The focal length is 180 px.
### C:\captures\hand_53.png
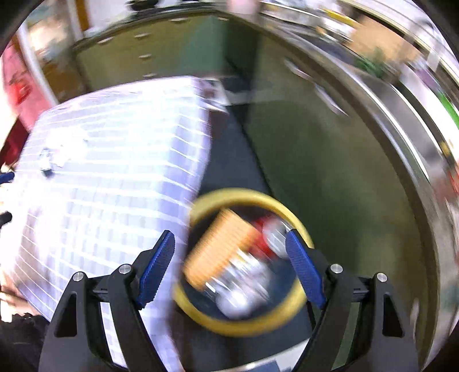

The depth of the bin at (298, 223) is 27.2cm.
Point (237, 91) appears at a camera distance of 140.5cm.
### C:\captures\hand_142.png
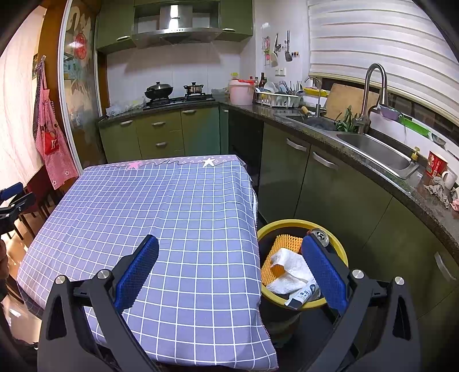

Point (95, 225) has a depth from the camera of 32.8cm.
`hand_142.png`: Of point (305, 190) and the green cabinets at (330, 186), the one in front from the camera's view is the green cabinets at (330, 186).
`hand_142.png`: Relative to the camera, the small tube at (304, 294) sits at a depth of 22.6cm.
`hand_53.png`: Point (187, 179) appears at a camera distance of 27.1cm.
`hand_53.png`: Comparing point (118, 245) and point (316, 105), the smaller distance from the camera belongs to point (118, 245).
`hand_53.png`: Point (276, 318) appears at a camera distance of 20.7cm.
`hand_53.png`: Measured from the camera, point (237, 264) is 24.8cm away.
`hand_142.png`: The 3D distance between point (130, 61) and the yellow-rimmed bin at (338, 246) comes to 240.9cm.
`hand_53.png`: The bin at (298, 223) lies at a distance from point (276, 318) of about 15.9cm.
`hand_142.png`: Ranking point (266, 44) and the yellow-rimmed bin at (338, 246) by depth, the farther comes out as point (266, 44).
